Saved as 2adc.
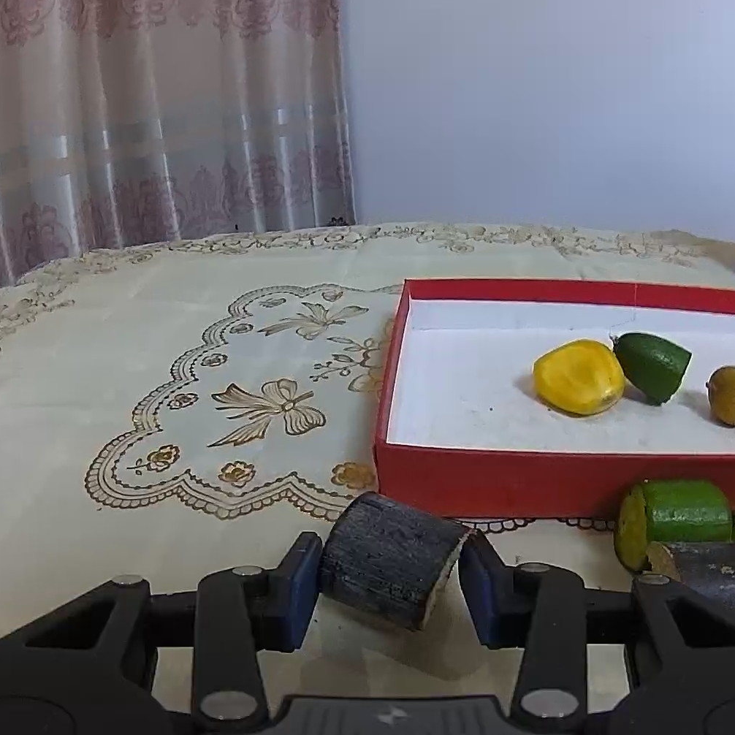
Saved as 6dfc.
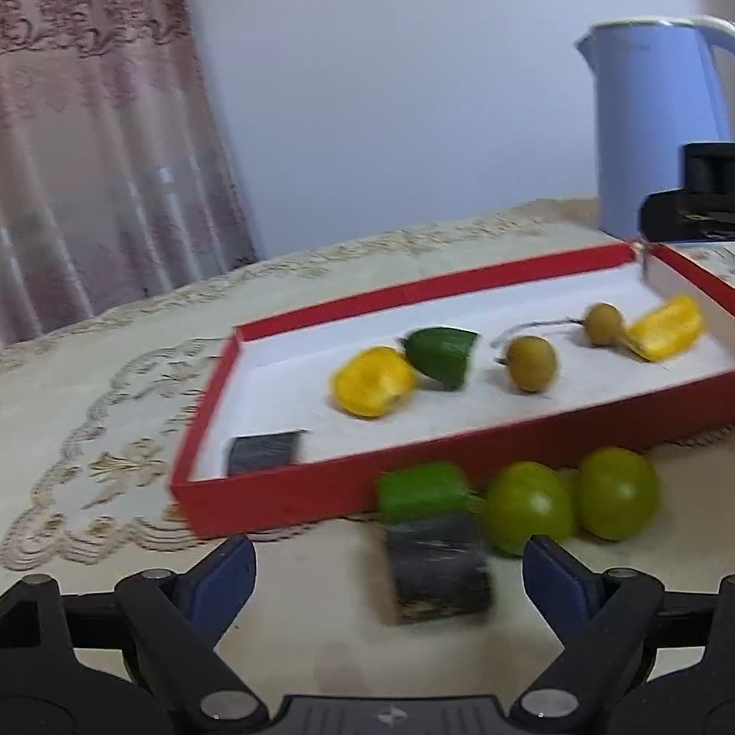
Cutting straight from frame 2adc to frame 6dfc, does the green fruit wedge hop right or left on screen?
left
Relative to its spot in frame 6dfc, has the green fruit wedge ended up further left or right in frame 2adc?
right
